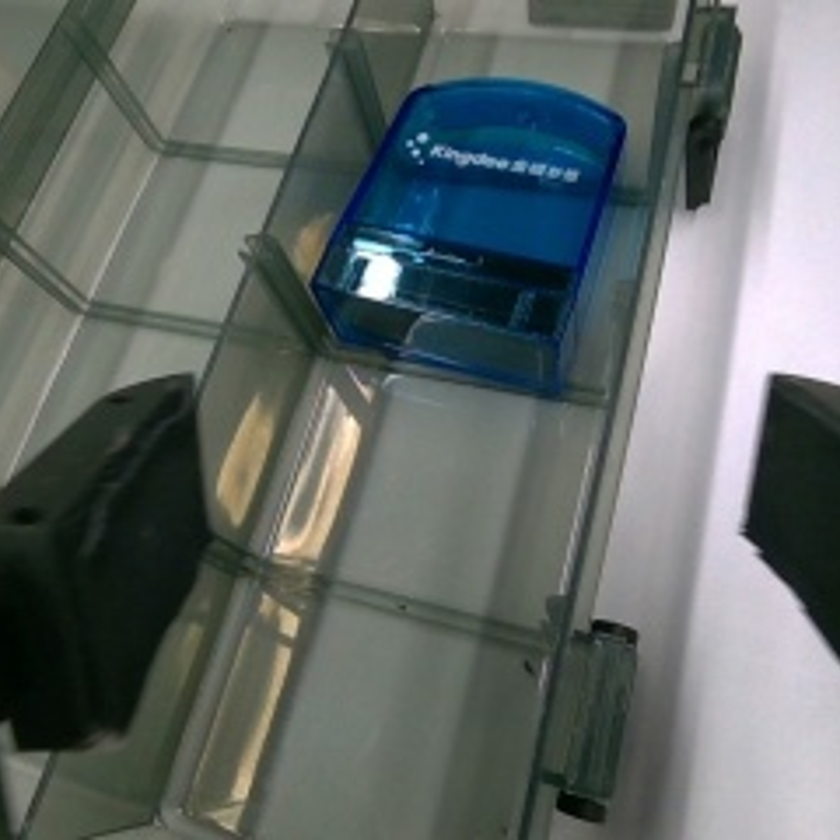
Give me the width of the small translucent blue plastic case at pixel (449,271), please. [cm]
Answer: approximately 4.8 cm
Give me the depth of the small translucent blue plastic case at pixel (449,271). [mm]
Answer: approximately 142 mm
